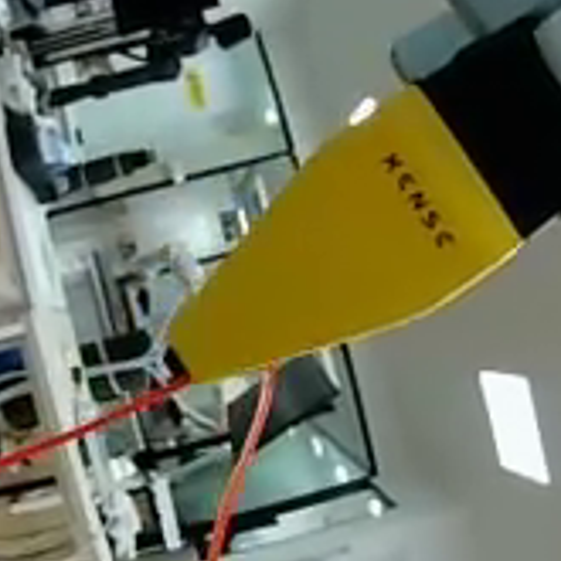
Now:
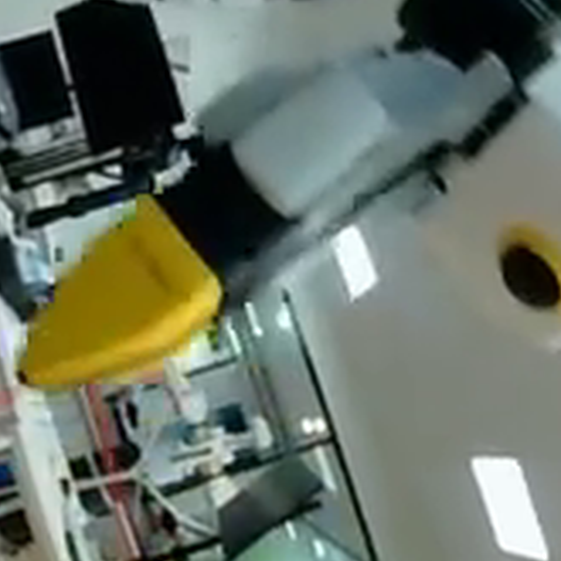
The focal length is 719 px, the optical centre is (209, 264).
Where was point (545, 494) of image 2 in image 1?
[552, 418]
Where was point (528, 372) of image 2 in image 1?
[554, 293]
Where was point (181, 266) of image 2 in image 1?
[476, 220]
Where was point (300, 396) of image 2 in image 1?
hidden
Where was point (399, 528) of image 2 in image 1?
[399, 434]
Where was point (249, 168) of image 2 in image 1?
out of view
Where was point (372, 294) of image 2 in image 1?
hidden
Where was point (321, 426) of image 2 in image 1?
hidden
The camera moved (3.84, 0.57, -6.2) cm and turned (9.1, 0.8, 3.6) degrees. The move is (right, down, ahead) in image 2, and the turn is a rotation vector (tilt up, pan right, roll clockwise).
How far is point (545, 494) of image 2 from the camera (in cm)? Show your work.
Match in image 1: (552, 418)
Lens distortion: too large to triangulate
Depth by eye ≈ 294.9 cm
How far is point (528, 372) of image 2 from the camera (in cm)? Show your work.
Match in image 1: (554, 293)
Lens distortion: too large to triangulate
Depth by eye ≈ 288.1 cm
